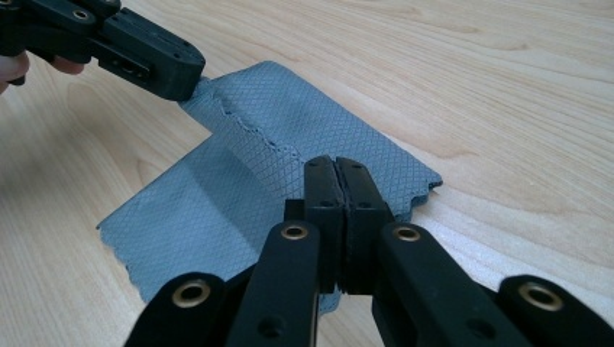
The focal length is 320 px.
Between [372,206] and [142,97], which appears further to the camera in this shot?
[142,97]

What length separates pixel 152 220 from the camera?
0.173m

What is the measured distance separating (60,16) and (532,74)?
0.241m

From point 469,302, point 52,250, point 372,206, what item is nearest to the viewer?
point 469,302

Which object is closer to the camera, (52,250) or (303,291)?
(303,291)

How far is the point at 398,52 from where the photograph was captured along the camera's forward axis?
22.0 cm

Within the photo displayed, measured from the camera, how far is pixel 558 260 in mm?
134

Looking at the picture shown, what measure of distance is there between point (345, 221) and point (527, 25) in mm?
229

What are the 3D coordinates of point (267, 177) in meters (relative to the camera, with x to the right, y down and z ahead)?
(-0.014, 0.001, 0.109)

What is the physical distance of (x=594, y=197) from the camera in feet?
0.478

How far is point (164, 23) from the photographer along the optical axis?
292 millimetres

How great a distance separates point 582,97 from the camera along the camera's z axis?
0.176 meters

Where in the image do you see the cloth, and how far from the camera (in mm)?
(210, 203), 168 mm

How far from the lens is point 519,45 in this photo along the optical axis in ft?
0.676

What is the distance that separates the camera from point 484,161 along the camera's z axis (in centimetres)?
16.5

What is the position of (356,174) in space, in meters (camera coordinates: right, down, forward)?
(0.014, 0.000, 0.086)

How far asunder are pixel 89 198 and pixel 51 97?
4.96 inches
